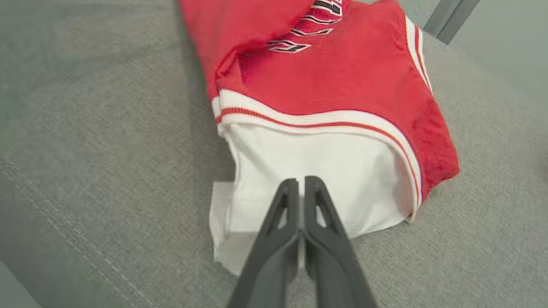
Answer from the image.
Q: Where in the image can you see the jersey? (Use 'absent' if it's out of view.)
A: column 342, row 72
